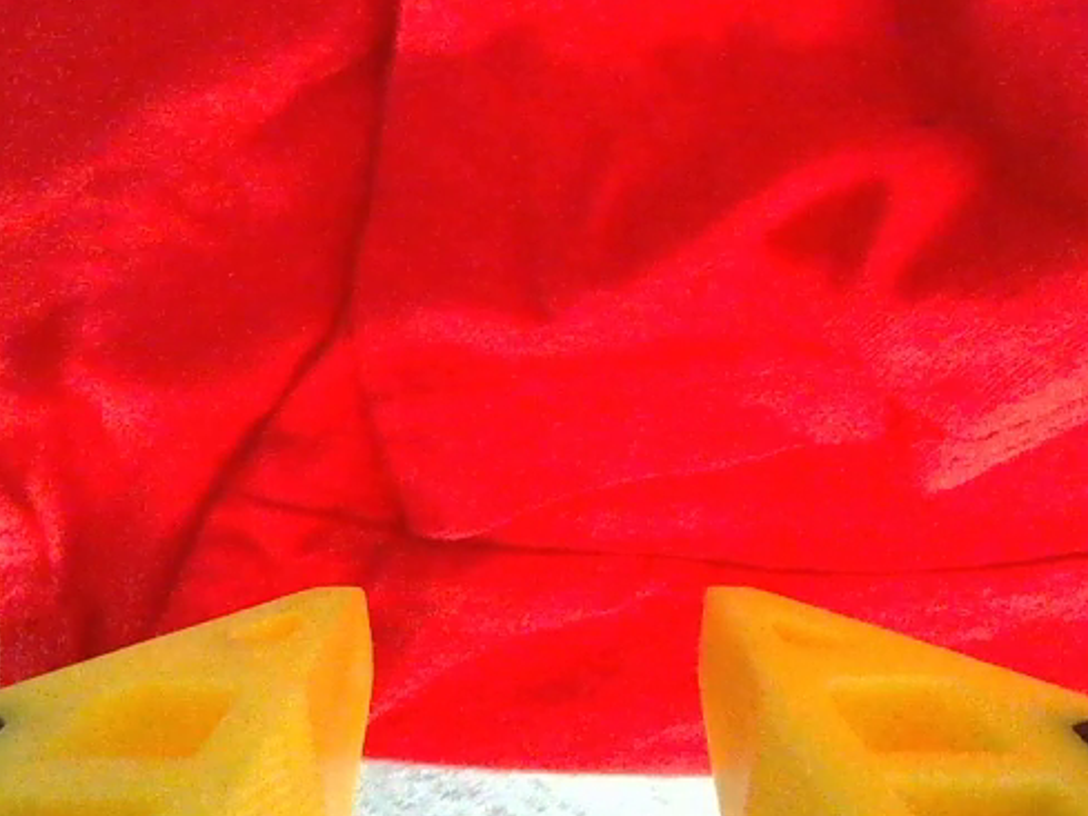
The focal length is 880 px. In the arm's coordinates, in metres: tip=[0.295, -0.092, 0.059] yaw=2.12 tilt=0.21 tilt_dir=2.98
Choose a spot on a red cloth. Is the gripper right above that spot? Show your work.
Red cloth: pixel (528, 205)
Going straight down, the gripper lands at: (503, 490)
Error right in the picture ≈ 0.004 m
Error up in the picture ≈ 0.040 m
Picture right, in the arm's axes = (cos(yaw), sin(yaw)) = (cos(2.12), sin(2.12)) = (-0.522, 0.853)
Picture up, in the arm's axes = (-sin(yaw), cos(yaw)) = (-0.853, -0.522)
Move = error right · picture right + error up · picture up = 0.004 · (-0.522, 0.853) + 0.040 · (-0.853, -0.522) = (-0.036, -0.017) m
New position = tip + move = (0.295, -0.092) + (-0.036, -0.017) = (0.259, -0.109) m
Length of the move = √((-0.036)² + (-0.017)²) = 0.040 m
Lined up (within 0.02 m)? 0.040 ≥ 0.02, so no
